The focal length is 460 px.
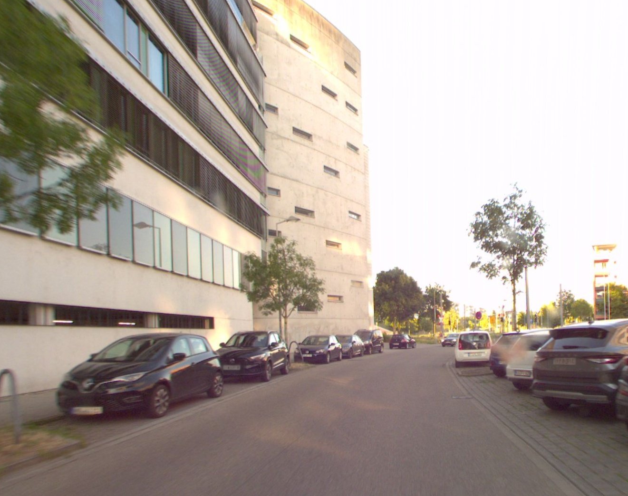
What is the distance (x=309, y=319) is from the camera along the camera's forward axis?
37380mm

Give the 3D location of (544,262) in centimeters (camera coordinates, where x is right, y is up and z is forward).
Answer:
(872, -45, 1633)

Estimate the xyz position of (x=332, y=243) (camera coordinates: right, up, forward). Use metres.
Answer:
(1.81, 0.34, 41.01)

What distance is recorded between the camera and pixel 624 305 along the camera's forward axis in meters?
60.3

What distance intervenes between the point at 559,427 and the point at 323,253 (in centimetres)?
3349

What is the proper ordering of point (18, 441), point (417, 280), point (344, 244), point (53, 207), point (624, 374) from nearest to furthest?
1. point (624, 374)
2. point (18, 441)
3. point (53, 207)
4. point (344, 244)
5. point (417, 280)

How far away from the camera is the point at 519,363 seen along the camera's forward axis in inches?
391

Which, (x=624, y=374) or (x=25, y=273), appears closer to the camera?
(x=624, y=374)

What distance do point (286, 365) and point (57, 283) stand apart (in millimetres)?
7287

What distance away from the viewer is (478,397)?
32.5 ft

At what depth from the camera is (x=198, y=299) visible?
22.9 meters

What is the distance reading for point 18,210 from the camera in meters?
7.50

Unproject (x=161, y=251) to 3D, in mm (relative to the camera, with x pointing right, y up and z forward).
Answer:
(-5772, -241, 19896)

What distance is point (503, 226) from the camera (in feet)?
55.0

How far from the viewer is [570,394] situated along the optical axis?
21.6 ft

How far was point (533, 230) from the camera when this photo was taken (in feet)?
52.3

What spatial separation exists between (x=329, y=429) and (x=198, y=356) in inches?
174

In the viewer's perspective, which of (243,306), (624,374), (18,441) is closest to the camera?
(624,374)

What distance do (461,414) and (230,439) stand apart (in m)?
4.19

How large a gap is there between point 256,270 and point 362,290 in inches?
939

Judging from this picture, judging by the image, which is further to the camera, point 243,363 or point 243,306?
point 243,306

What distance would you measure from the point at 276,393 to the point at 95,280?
7376 millimetres

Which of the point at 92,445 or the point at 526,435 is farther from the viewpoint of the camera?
the point at 92,445
